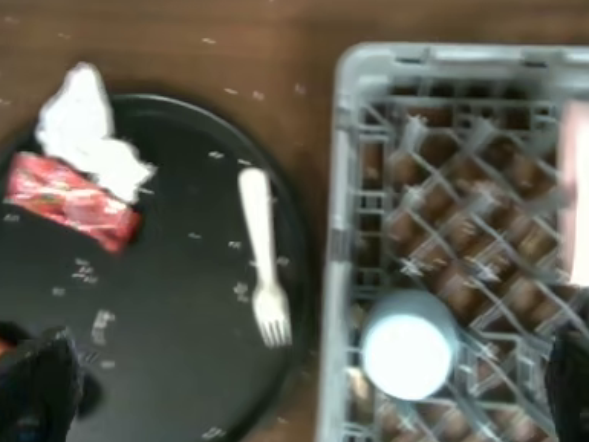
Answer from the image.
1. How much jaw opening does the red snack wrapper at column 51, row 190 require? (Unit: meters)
Approximately 0.048 meters
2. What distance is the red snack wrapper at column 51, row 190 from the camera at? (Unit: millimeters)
Approximately 479 millimeters
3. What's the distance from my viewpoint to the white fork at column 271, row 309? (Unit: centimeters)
Approximately 43.4 centimeters
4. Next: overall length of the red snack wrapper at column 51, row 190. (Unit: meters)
Approximately 0.137 meters
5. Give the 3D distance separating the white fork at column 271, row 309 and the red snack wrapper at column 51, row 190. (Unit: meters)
Approximately 0.244 meters
